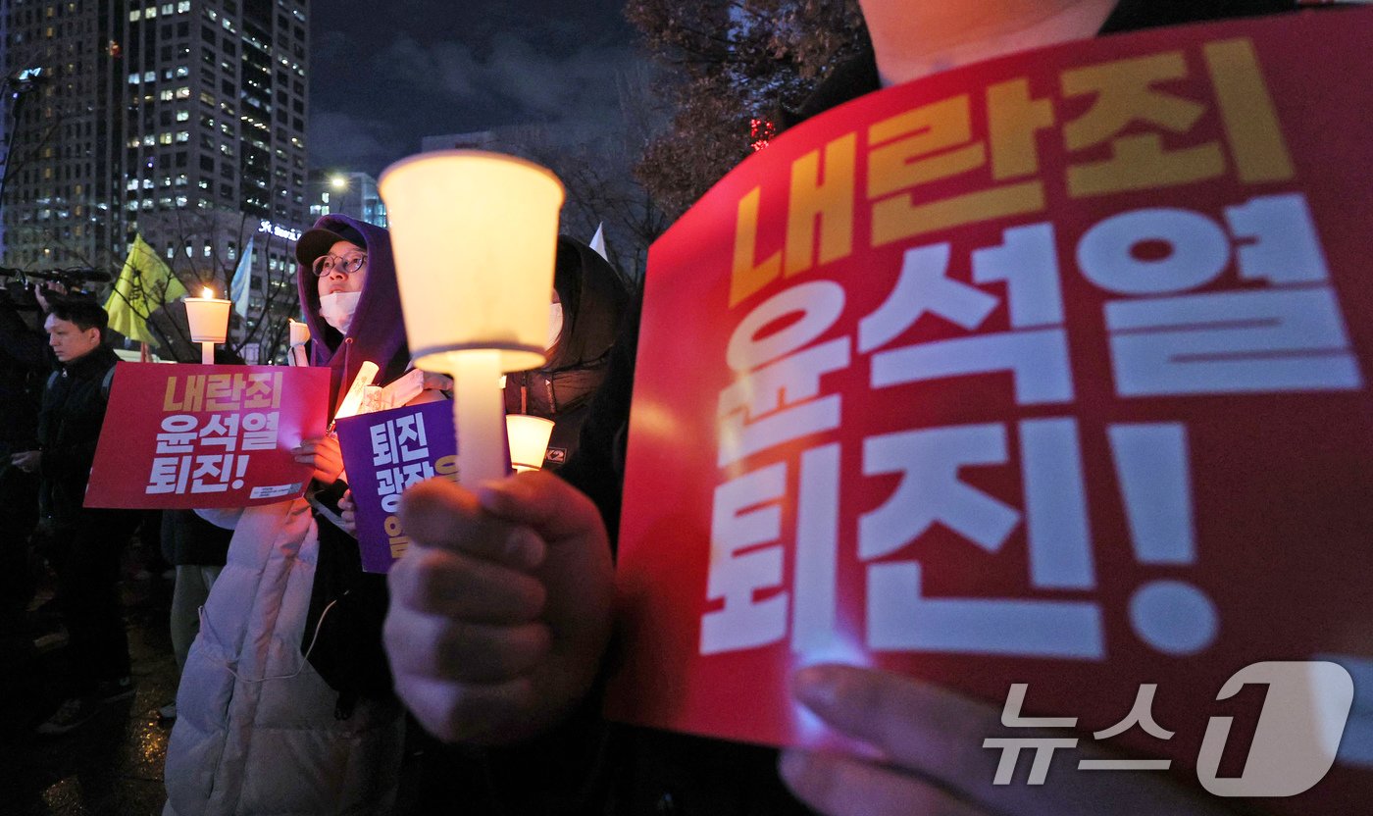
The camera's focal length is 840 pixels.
The straight-line distance between the hooded jacket seen at (267, 619) and the large red placard seen at (206, 434) is 39cm.
The direct distance between the purple placard seen at (393, 470) and the man in black jacket seen at (81, 525) works out to 238cm.
The man in black jacket seen at (81, 525) is farther from the camera than the hooded jacket seen at (267, 619) by 138cm.
The distance from the camera to the surface at (1020, 24) is 79cm.
In this image, the depth of the surface at (709, 582) is roughly 69cm.
From the lens, the purple placard seen at (393, 470) is about 146cm away.
